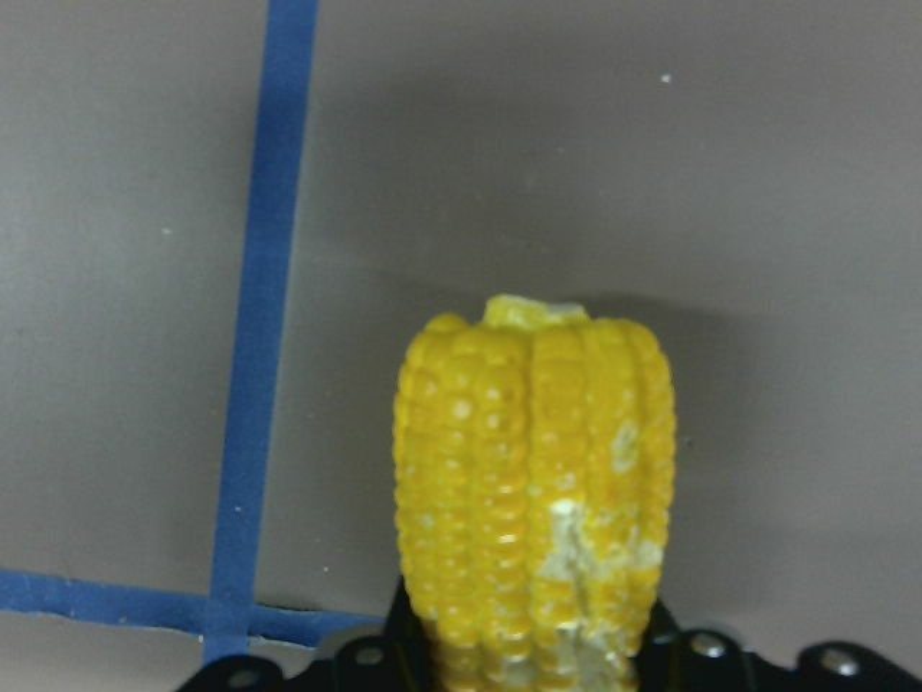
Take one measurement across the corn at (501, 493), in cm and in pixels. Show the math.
True span: about 4.9 cm
Edges: (395, 493), (672, 493)
Span in the image = 672 - 395 = 277 px
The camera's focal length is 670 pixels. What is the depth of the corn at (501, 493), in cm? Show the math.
Depth = focal length * true span / span in the image = 670 * 4.9 / 277 = 11.9 cm
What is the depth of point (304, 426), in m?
0.151
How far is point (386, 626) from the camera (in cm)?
12.0
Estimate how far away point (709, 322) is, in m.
0.149
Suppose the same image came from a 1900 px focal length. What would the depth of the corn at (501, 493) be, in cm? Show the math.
Depth = focal length * true span / span in the image = 1900 * 4.9 / 277 = 33.6 cm
